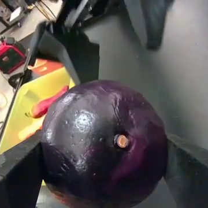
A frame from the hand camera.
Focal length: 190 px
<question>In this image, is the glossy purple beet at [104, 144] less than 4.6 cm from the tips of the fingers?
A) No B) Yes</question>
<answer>B) Yes</answer>
